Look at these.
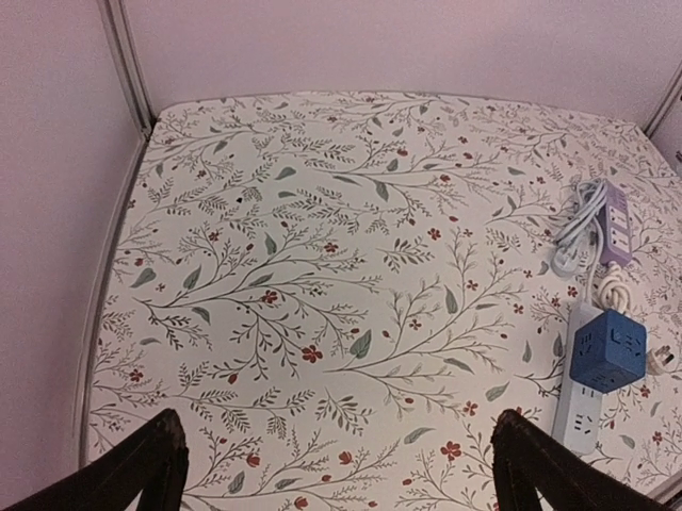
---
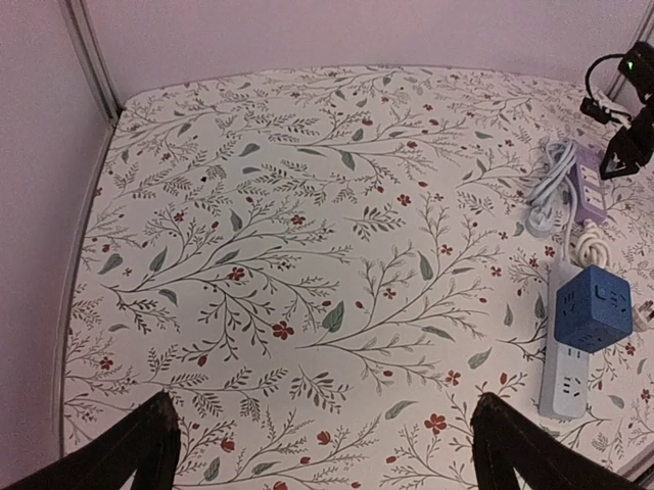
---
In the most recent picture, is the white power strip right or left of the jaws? right
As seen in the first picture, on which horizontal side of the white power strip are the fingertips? left
